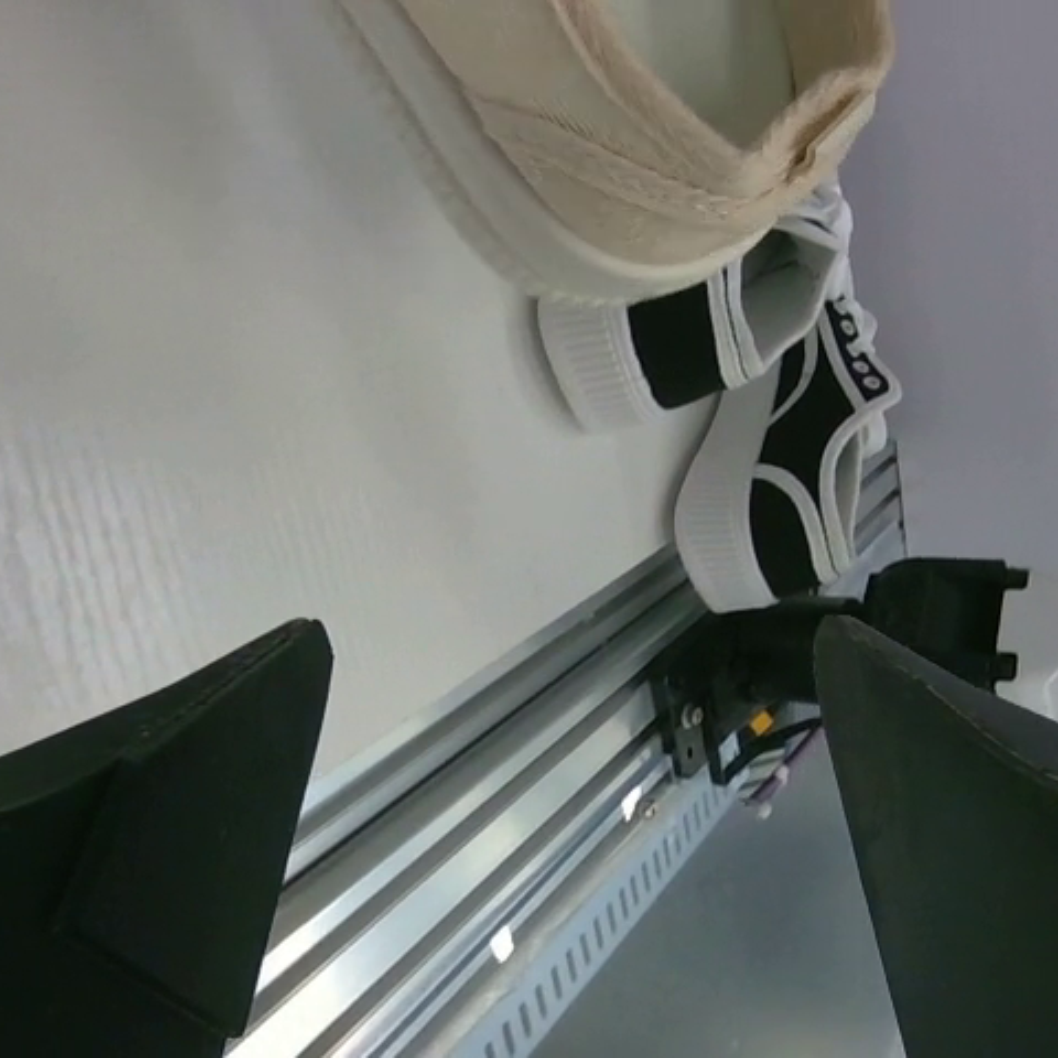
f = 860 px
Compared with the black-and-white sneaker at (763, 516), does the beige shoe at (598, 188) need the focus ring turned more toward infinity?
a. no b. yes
a. no
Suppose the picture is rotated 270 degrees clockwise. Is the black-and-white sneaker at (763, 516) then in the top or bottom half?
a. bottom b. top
b. top
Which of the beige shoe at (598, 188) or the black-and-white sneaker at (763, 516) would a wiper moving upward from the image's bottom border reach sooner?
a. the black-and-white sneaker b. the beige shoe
a. the black-and-white sneaker
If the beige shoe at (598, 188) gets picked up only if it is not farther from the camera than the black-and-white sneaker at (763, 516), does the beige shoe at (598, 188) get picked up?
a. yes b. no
a. yes
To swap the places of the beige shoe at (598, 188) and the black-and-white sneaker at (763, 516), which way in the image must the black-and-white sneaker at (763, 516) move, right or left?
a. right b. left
b. left
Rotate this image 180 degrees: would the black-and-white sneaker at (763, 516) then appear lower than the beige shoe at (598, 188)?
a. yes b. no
b. no
